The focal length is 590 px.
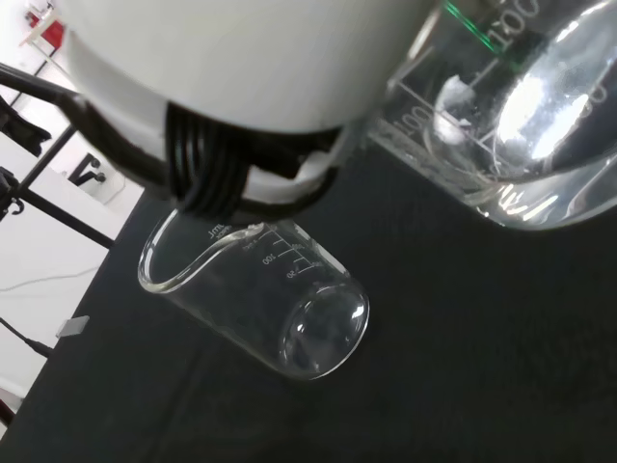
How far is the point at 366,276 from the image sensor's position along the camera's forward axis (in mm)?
320

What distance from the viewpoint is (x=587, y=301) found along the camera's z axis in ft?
0.749

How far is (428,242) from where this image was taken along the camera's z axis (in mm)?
305

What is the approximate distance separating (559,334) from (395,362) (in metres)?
0.074

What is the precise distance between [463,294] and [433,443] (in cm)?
6.9

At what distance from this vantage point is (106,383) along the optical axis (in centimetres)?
43.4

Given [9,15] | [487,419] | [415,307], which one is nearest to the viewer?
[487,419]

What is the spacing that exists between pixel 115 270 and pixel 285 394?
30.7 centimetres

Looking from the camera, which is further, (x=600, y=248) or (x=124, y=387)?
(x=124, y=387)

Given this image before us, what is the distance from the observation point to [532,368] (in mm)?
226

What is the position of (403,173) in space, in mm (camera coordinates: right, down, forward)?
(56, -36, 355)

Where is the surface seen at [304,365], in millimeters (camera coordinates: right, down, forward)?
(-4, 69, 308)

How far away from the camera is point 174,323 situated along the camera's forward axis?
42.4 cm

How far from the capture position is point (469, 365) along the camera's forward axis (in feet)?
0.803

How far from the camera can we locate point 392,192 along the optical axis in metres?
0.350

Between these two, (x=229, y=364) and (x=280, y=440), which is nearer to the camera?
(x=280, y=440)

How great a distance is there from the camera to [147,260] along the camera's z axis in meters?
0.290

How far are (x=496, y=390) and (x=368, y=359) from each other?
0.223ft

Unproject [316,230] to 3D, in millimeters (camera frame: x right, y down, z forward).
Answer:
(4, -2, 379)

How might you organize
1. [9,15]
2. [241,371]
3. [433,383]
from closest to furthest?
[433,383] < [241,371] < [9,15]

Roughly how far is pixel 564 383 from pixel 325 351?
12.2 centimetres

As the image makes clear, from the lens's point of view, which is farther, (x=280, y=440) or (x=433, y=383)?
(x=280, y=440)

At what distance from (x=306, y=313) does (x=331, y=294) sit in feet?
0.056
